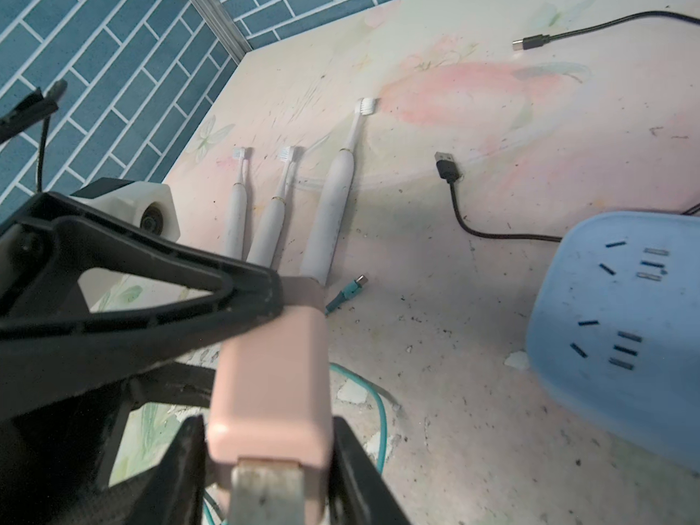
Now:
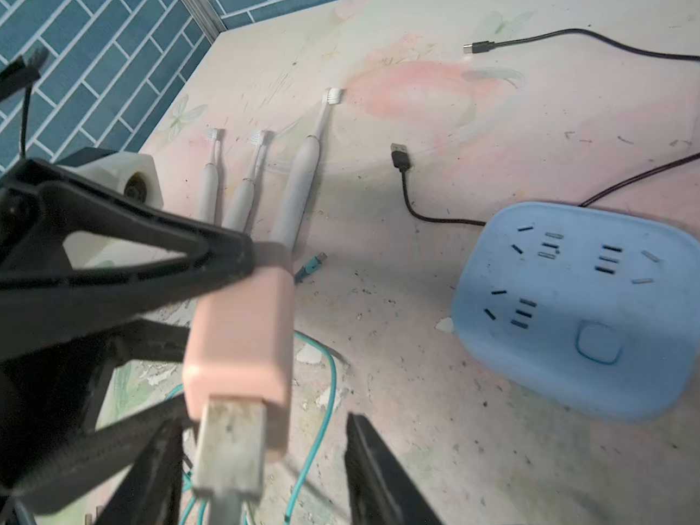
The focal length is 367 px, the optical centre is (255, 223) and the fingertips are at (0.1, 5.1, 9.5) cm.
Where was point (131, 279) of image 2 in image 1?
[150, 323]
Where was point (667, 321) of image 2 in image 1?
out of view
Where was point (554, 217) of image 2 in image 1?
[653, 229]
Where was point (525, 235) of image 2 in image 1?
[617, 252]
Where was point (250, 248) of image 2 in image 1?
[278, 285]
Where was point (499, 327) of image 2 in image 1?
[593, 367]
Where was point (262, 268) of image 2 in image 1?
[292, 307]
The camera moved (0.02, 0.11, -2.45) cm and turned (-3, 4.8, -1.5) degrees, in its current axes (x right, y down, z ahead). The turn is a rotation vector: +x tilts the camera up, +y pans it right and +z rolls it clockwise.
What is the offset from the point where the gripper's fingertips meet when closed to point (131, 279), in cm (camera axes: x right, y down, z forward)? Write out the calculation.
Match in image 1: (150, 323)
Lens distortion: small
With the camera's turn undone = (150, 323) rotated by (3, -4.8, 1.5) degrees = (115, 302)
Parallax in y = 302 - 279 = 23 px
Pixels from centre = 302 - 223 = 79 px
Depth = (focal length * move down - pixels from centre * move ahead) / parallax = (367 * 0.11 - 79 * (-2.45)) / 23 = (40.37 - (-193.55)) / 23 = 233.92 / 23 = 10.2 cm
Right of the camera: about -3.4 cm
Down from the camera: about 1.4 cm
From the fingertips = (right, down, depth) - fingertips = (-3.4, 1.4, 10.2) - (0.1, 5.1, 9.5) = (-3.5, -3.7, 0.7) cm
Between the fingers? no
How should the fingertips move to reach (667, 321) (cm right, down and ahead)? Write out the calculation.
Match in image 1: out of view, so can't triangulate
Depth: about 16.8 cm
Right of the camera: about 18.9 cm
Down from the camera: about 4.1 cm
From the fingertips = (right, down, depth) - fingertips = (18.9, 4.1, 16.8) - (0.1, 5.1, 9.5) = (18.8, -1.0, 7.3) cm
Between the fingers? no
